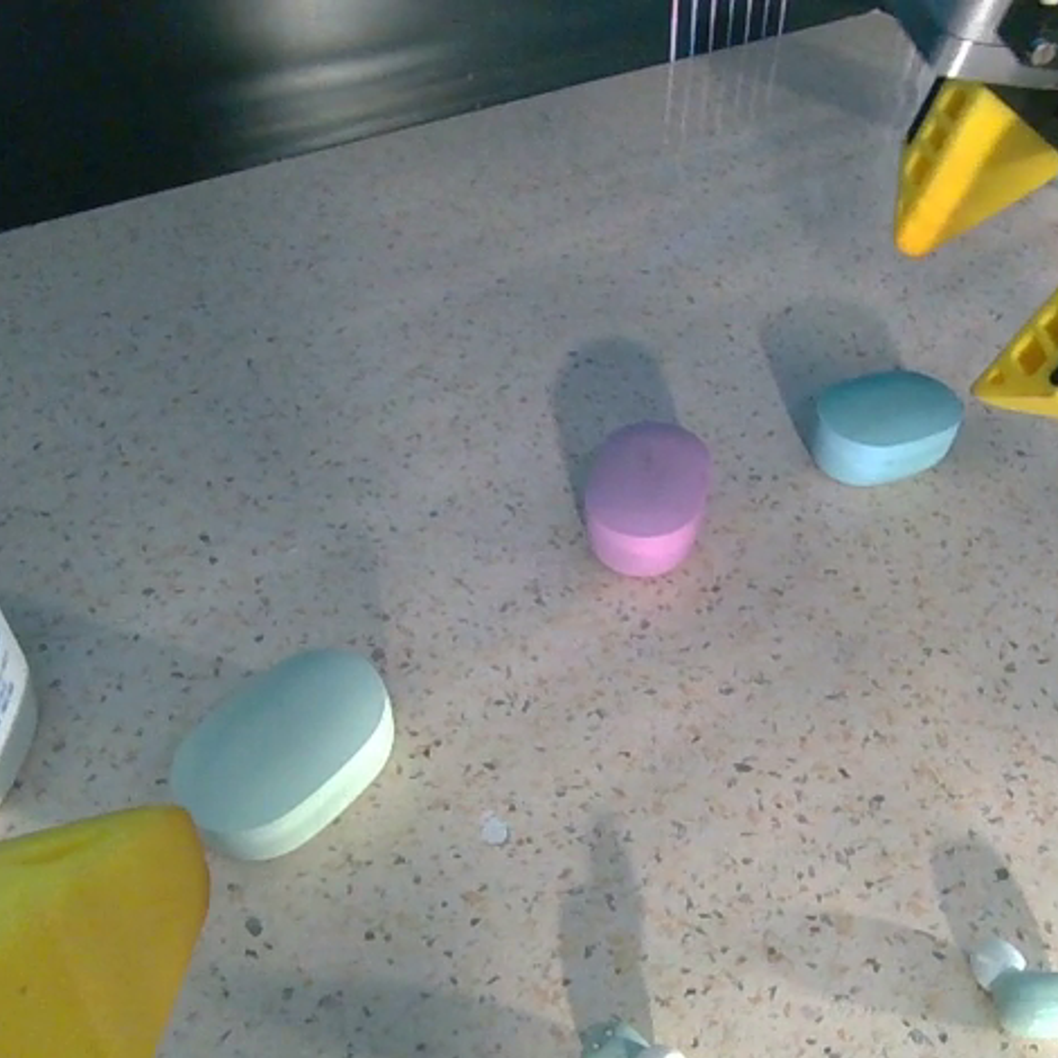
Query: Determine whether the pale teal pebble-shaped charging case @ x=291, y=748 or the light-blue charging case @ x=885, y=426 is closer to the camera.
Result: the pale teal pebble-shaped charging case
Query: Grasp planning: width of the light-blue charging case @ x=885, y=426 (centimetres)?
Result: about 5.3 cm
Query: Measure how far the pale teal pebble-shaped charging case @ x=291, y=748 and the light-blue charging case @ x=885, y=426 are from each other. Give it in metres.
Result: about 0.228 m
